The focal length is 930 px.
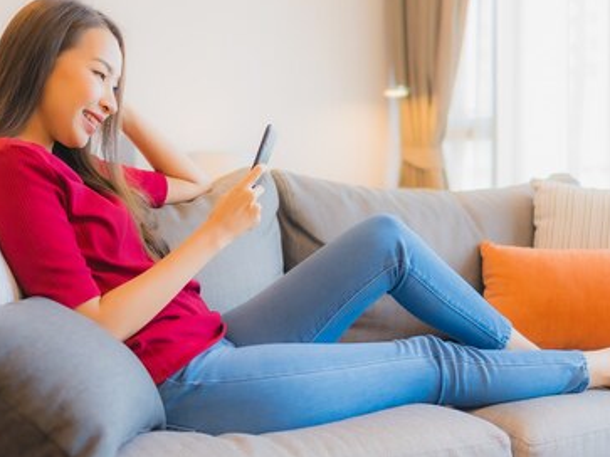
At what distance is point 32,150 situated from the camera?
1570mm

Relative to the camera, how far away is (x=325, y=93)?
15.3 ft

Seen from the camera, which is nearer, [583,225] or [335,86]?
[583,225]

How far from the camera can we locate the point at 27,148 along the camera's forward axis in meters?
1.57

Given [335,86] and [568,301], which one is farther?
[335,86]

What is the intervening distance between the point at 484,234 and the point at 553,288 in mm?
305

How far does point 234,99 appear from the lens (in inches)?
174

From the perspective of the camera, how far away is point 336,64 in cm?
468

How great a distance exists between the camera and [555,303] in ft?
7.22

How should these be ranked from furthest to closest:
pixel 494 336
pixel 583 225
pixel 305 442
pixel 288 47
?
pixel 288 47
pixel 583 225
pixel 494 336
pixel 305 442

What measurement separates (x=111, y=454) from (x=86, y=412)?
65 millimetres

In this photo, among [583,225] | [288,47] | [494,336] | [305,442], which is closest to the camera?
[305,442]

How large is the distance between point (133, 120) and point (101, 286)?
1.98 ft

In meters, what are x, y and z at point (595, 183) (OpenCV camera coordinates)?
(1.13, -0.17, 3.52)

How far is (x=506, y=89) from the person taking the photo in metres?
3.97

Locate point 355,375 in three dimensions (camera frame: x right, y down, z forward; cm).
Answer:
(9, 26, 166)

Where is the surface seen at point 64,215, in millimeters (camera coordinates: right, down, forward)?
(-387, -21, 1542)

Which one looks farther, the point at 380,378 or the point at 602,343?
the point at 602,343

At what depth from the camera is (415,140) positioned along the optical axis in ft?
14.8

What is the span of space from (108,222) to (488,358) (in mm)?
768

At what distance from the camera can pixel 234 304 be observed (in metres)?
2.09

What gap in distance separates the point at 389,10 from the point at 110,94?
3217mm

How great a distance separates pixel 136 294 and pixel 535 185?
144cm
